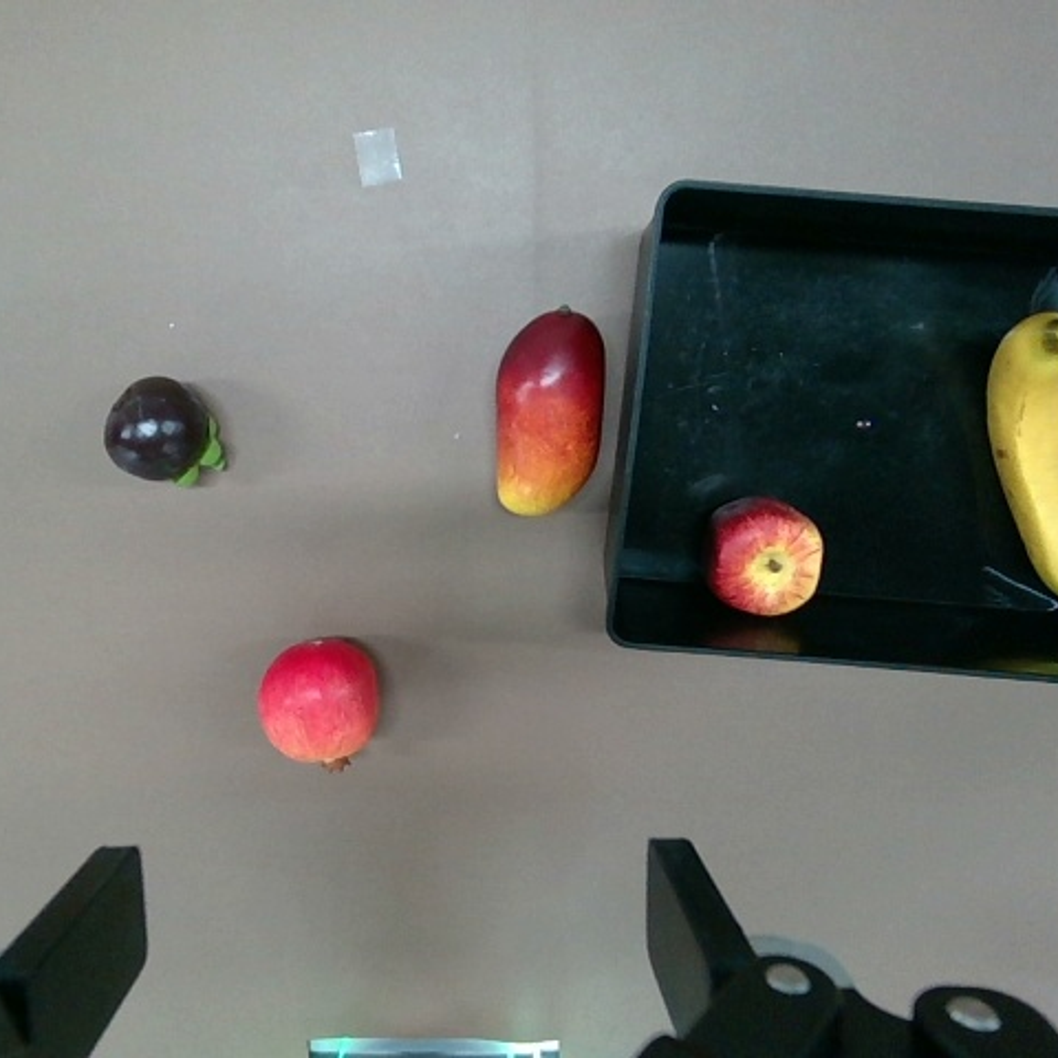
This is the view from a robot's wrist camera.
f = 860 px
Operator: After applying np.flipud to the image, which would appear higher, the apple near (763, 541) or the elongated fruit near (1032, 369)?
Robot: the apple
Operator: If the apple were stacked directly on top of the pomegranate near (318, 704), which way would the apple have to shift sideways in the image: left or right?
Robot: left
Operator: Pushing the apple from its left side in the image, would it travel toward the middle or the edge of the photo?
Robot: the edge
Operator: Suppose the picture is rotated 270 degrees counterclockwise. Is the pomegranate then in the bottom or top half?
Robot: top
